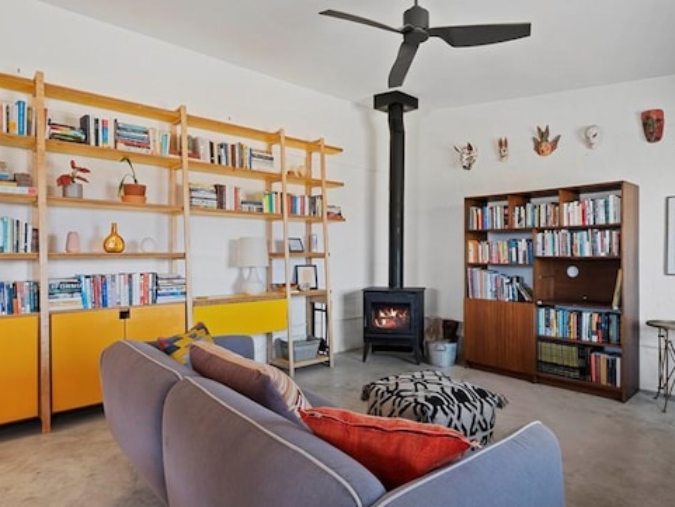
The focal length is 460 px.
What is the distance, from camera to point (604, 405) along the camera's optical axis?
3.41 m

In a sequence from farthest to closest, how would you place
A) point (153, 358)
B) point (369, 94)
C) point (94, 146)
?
point (369, 94) → point (94, 146) → point (153, 358)

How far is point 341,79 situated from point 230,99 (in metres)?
1.06

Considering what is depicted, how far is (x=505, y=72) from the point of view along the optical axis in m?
4.07

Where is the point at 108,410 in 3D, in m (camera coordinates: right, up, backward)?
(-1.07, -0.74, -2.24)

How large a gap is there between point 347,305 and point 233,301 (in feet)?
5.29

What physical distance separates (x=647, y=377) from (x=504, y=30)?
3160 mm

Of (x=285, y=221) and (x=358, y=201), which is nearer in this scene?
(x=285, y=221)

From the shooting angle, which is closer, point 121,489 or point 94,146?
point 121,489

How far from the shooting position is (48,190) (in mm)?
3366

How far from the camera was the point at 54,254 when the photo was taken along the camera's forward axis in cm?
317

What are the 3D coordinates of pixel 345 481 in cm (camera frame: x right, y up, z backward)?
(2, -46, -92)

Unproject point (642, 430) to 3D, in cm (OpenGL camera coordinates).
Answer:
(204, -118, -290)

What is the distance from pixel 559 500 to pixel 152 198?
11.8ft

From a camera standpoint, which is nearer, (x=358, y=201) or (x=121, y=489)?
(x=121, y=489)

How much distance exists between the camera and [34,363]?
3057 millimetres

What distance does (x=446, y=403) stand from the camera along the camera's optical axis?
7.55 feet

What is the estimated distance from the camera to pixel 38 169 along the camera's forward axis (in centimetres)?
308

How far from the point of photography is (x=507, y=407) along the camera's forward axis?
3.36 m

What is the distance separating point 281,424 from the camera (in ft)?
3.92

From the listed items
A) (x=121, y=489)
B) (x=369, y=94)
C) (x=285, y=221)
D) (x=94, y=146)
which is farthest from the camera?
(x=369, y=94)

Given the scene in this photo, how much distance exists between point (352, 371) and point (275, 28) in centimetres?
302

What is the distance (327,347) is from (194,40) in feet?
9.75
